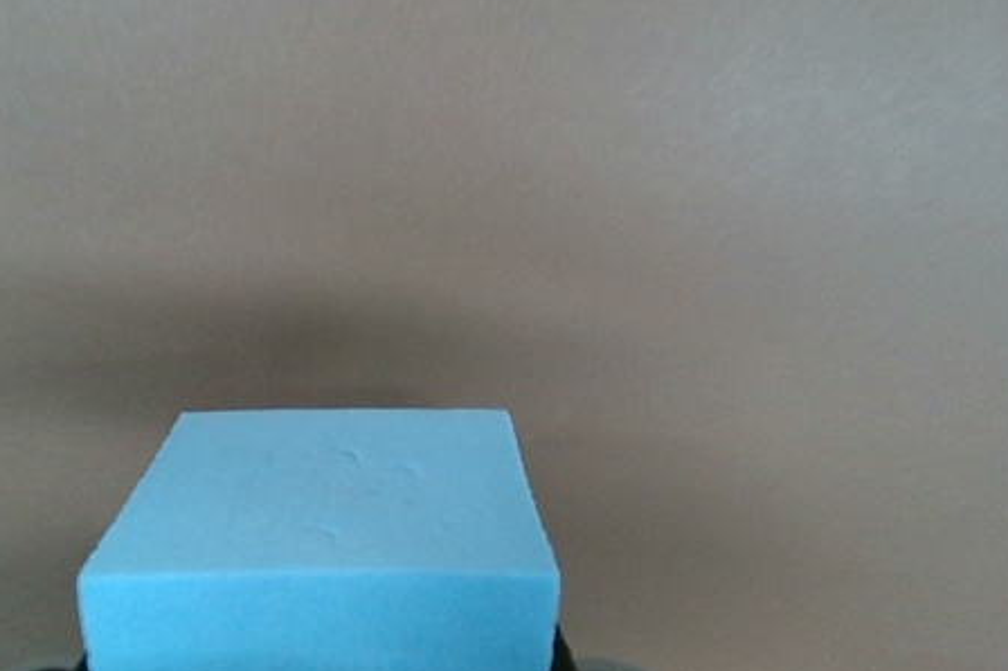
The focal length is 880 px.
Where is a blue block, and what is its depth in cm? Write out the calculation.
Position in the image: (322, 591)
Edge pixels: (79, 610), (556, 610)
Size in pixels = 556 - 79 = 477 px
Actual size ≈ 6.4 cm
Distance from the camera = focal length × actual size / size in pixels = 880 × 6.4 / 477 = 11.8 cm
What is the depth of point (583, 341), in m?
0.241
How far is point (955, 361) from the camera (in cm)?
27.3
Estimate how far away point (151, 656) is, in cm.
11.7
